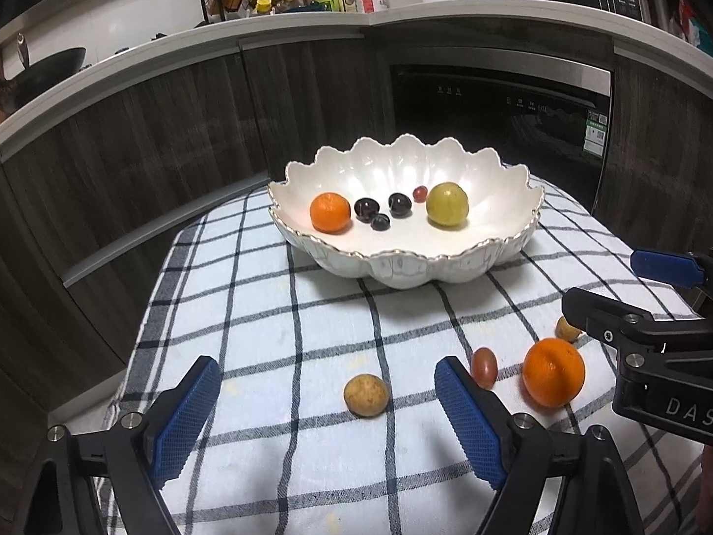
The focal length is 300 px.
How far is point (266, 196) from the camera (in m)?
0.45
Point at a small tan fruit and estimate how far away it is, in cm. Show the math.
Position in the image: (366, 395)
Edges: (342, 395), (390, 395)
Size in pixels = 390 - 342 = 48 px
Real size: about 2.8 cm
Distance from the camera = focal length * real size / size in pixels = 300 * 2.8 / 48 = 17.5 cm
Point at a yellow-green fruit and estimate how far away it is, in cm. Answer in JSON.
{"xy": [447, 203], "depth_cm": 28.8}
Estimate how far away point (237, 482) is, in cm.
14.4
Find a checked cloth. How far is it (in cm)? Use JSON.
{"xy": [281, 316], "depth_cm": 25.1}
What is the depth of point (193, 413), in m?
0.09
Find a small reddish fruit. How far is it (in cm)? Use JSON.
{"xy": [484, 366], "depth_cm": 16.9}
